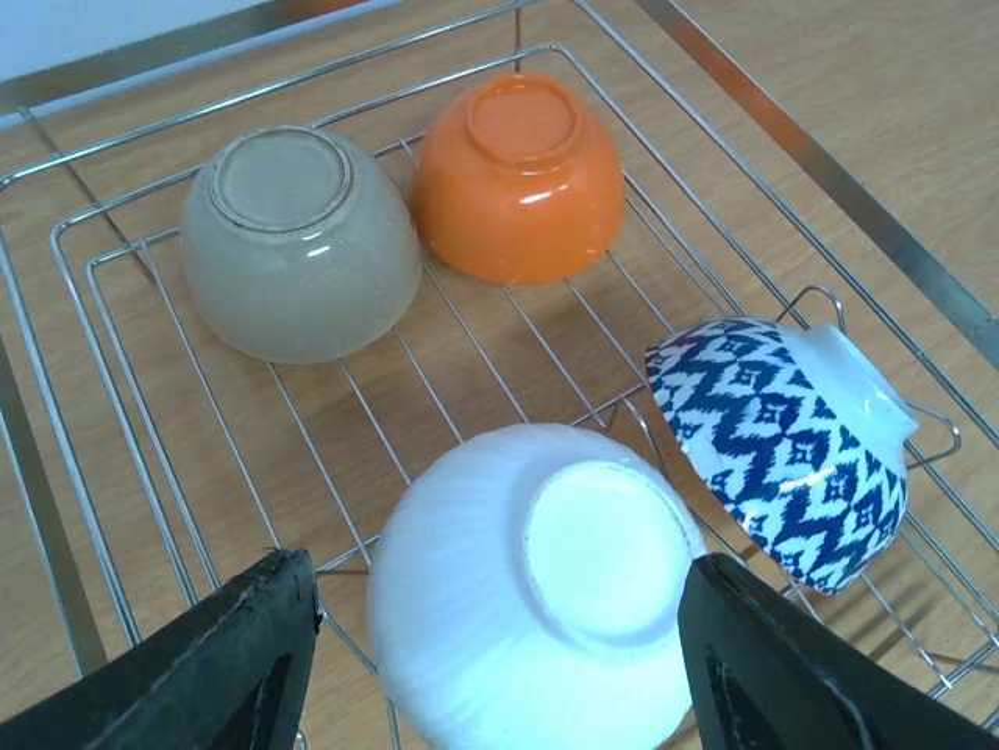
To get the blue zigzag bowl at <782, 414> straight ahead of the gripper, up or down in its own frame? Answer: down
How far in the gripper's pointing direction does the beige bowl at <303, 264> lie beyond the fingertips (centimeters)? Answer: 17.2 centimeters
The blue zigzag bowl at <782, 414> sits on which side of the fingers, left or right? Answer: right
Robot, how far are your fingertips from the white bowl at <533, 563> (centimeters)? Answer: 7.2 centimeters
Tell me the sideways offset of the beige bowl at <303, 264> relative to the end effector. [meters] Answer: left 0.082 meters
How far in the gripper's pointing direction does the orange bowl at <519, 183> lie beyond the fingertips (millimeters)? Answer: 221 millimeters
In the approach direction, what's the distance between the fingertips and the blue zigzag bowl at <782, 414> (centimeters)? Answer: 10.2 centimeters
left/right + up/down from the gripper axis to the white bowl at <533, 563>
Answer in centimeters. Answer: right 0.9 centimeters and down 4.6 centimeters
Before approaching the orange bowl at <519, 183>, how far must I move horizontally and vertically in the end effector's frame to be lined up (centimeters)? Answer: right 0.7 centimeters and up 2.6 centimeters
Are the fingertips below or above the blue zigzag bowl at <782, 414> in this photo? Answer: below
